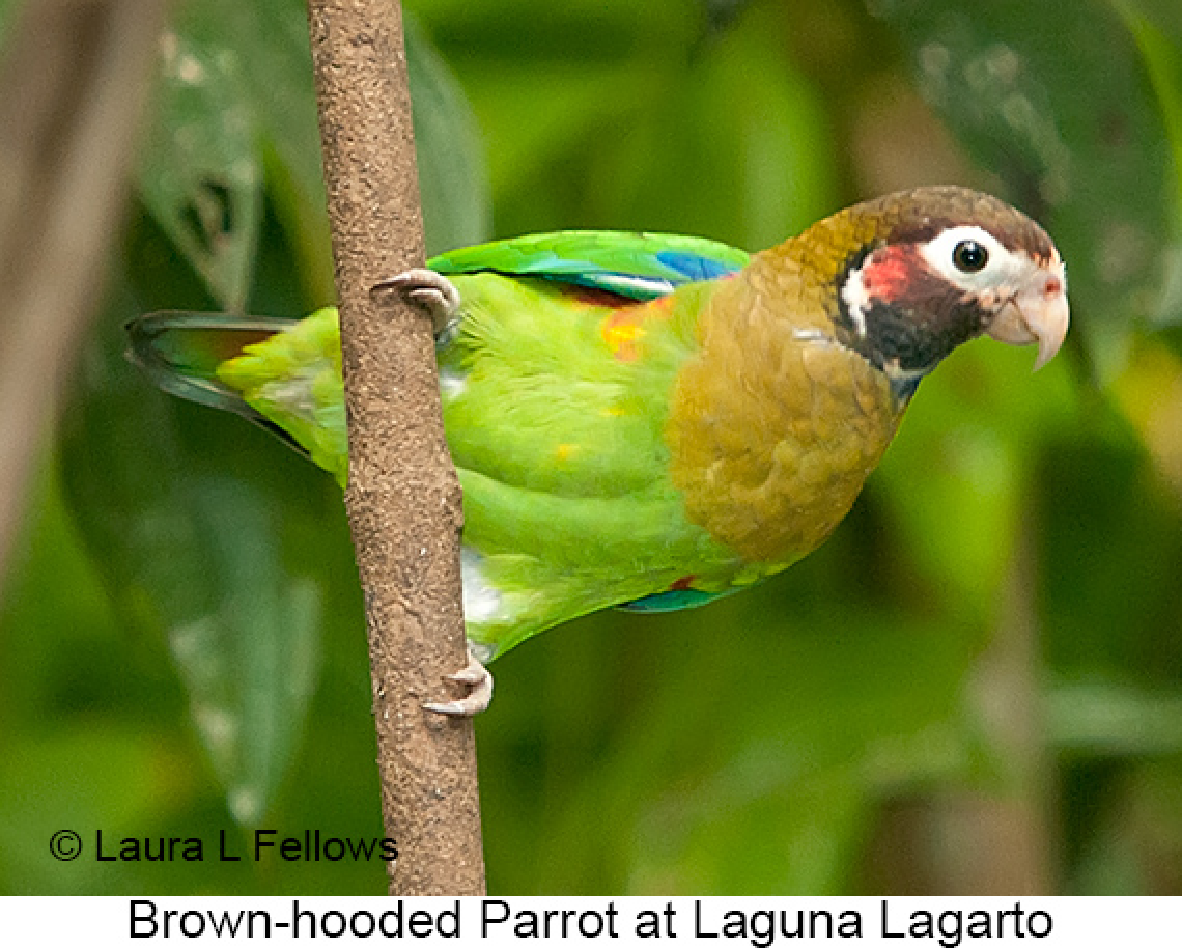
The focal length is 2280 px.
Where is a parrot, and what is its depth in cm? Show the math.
Pixel: (652, 395)
Edge pixels: (162, 386), (1066, 320)
Apparent size = √((1066 − 162)² + (386 − 320)²) = 906 px
Real size ≈ 20.5 cm
Distance = focal length × real size / apparent size = 2280 × 20.5 / 906 = 51.6 cm
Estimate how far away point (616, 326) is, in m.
0.52
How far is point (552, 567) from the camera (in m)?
0.53
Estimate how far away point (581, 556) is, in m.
0.52
